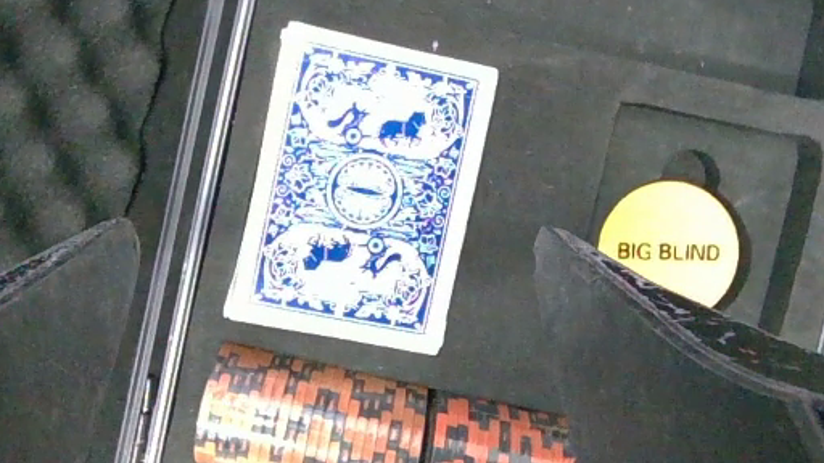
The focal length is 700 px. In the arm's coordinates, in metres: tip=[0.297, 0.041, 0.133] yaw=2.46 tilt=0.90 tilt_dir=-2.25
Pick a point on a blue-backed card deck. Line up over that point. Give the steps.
Blue-backed card deck: at (380, 106)
Spot straight below the gripper: (343, 218)
Offset right in the picture: about 0.011 m
Offset up in the picture: about 0.034 m
Picture right, in the arm's axes = (cos(yaw), sin(yaw)) = (cos(2.46), sin(2.46)) = (-0.777, 0.630)
Picture up, in the arm's axes = (-sin(yaw), cos(yaw)) = (-0.630, -0.777)
Move = offset right * picture right + offset up * picture up = 0.011 * (-0.777, 0.630) + 0.034 * (-0.630, -0.777) = (-0.030, -0.019) m
Goal = tip + move = (0.297, 0.041) + (-0.030, -0.019) = (0.267, 0.022) m
Length of the move = sqrt((-0.030)^2 + (-0.019)^2) = 0.036 m
Lined up to begin with (within 0.02 m)? 0.036 >= 0.02, so no
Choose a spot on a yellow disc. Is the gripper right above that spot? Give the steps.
Yellow disc: at (668, 233)
Spot straight below the gripper: (343, 218)
Offset right in the picture: about 0.107 m
Offset up in the picture: about -0.006 m
Picture right, in the arm's axes = (cos(yaw), sin(yaw)) = (cos(2.46), sin(2.46)) = (-0.777, 0.630)
Picture up, in the arm's axes = (-sin(yaw), cos(yaw)) = (-0.630, -0.777)
Move = offset right * picture right + offset up * picture up = 0.107 * (-0.777, 0.630) + (-0.006) * (-0.630, -0.777) = (-0.079, 0.072) m
Goal = tip + move = (0.297, 0.041) + (-0.079, 0.072) = (0.218, 0.113) m
Length of the move = sqrt((-0.079)^2 + 0.072^2) = 0.107 m
Lined up (within 0.02 m)? 0.107 >= 0.02, so no
